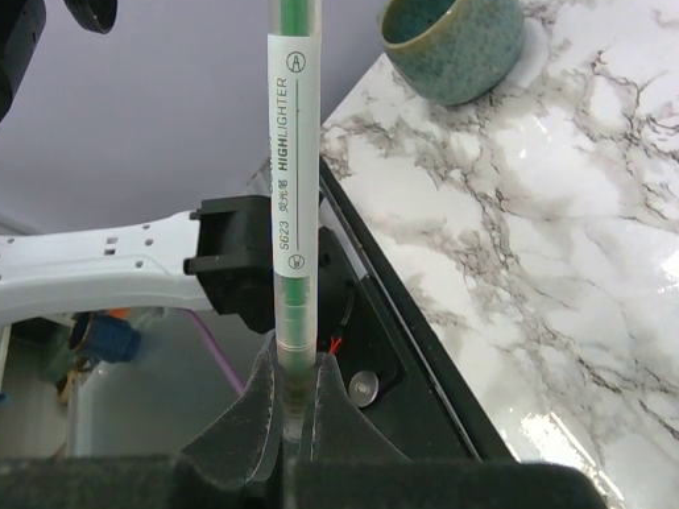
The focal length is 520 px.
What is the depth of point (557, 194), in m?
0.355
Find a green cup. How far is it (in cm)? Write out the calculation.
Position in the image: (450, 32)
Edge pixels: (384, 42), (521, 42)
Apparent size = 521 − 384 = 137 px
Actual size ≈ 11.0 cm
Depth = focal length × actual size ÷ apparent size = 520 × 11.0 ÷ 137 = 41.8 cm
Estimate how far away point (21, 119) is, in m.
0.556
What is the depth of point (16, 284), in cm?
36.6
